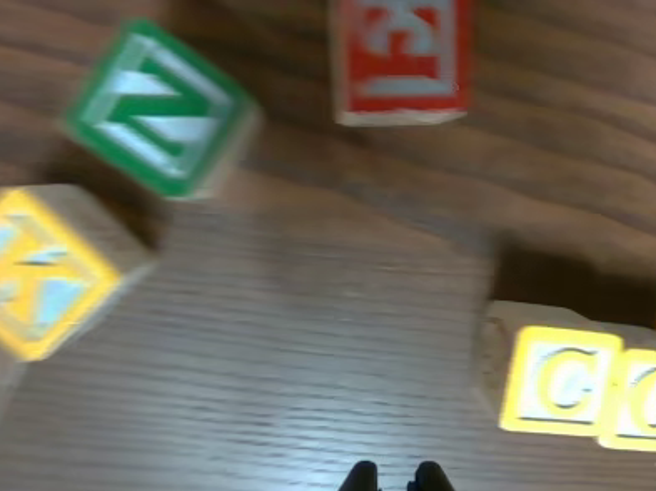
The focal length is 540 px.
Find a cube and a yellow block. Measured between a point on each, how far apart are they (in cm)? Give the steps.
Cube: at (399, 39), depth: about 12.3 cm
Yellow block: at (563, 358), depth: about 14.5 cm
Difference in the image plane: about 8.7 cm
Depth difference = 14.5 - 12.3 = 2.2 cm
Distance = sqrt(difference in the image plane^2 + depth difference^2) = sqrt(8.7^2 + 2.2^2) = 9.0 cm
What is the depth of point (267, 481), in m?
0.17
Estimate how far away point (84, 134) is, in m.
0.12
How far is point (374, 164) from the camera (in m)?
0.16
